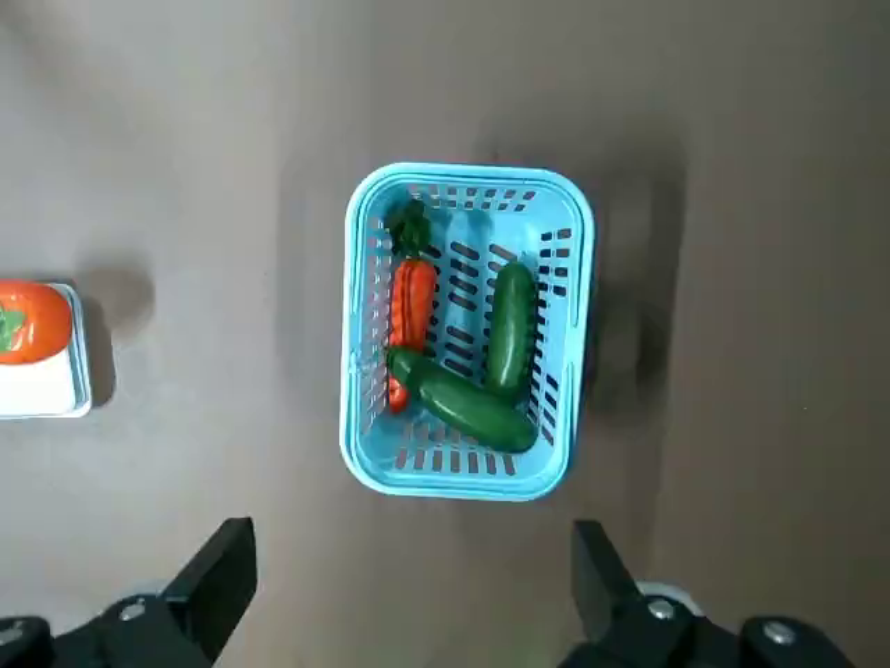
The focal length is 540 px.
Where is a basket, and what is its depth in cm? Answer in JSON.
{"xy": [492, 215], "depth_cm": 56.8}
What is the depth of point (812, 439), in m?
0.607
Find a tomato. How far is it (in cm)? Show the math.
Pixel: (35, 313)
Edge pixels: (36, 284), (36, 361)
Span in the image = 361 - 284 = 77 px
Actual span ≈ 7.4 cm
Distance from the camera = focal length * actual span / span in the image = 540 * 7.4 / 77 = 51.9 cm
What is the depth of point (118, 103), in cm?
56.3
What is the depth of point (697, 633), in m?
0.093
